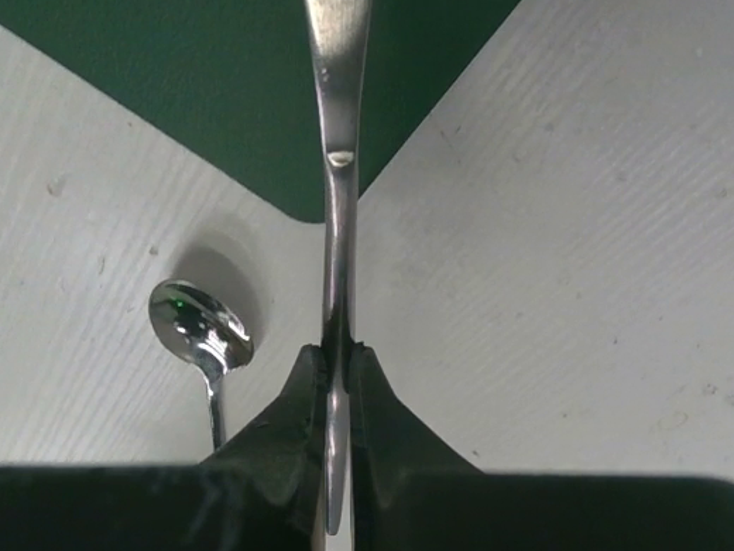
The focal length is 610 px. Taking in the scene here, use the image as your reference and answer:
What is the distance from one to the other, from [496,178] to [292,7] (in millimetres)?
72

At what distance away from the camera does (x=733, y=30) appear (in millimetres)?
150

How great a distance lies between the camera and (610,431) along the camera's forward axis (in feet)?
0.74

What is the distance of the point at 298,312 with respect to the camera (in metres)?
0.21

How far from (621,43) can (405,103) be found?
0.06 meters

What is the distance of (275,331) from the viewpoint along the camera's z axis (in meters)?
0.21

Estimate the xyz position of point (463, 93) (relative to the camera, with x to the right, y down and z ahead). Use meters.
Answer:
(0.026, -0.048, 0.164)

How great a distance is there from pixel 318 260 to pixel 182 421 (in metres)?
0.10

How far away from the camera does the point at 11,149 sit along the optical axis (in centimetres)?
18.5

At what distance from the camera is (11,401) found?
0.25 meters

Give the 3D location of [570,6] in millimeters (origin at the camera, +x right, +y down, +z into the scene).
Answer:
(49, -65, 150)

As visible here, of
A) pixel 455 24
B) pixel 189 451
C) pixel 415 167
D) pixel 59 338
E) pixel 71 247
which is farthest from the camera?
pixel 189 451

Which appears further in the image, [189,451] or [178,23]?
[189,451]

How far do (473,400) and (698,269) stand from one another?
0.09 meters

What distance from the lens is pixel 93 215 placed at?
195mm

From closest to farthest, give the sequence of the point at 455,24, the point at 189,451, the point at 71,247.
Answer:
the point at 455,24 < the point at 71,247 < the point at 189,451

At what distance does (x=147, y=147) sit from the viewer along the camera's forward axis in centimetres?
18.1

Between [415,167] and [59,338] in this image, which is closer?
[415,167]

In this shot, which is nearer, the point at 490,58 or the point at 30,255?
the point at 490,58

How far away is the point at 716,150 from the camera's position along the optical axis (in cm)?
16.6

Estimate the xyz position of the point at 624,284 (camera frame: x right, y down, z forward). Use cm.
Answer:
(8.0, 0.3, 19.2)

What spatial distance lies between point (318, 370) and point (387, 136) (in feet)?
0.25

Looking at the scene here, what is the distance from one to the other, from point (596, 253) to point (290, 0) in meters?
0.11
